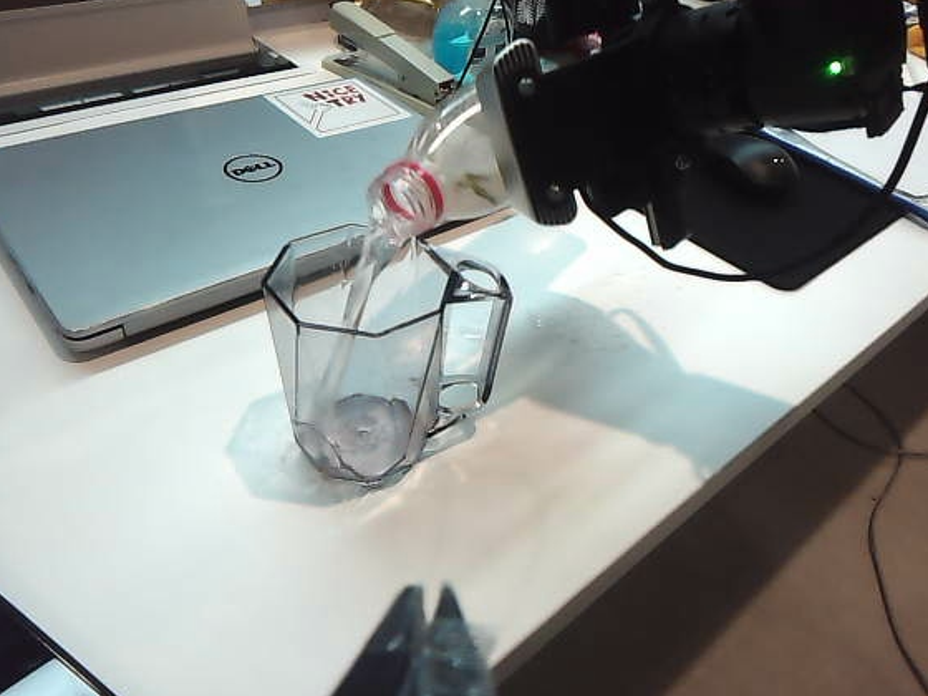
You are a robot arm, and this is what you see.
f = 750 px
How much reach is still needed along the approach axis to get level with the grey Dell laptop? Use inches. Just the number.
=> 14.5
What direction, left or right, puts the gripper in line with the grey Dell laptop?
=> left
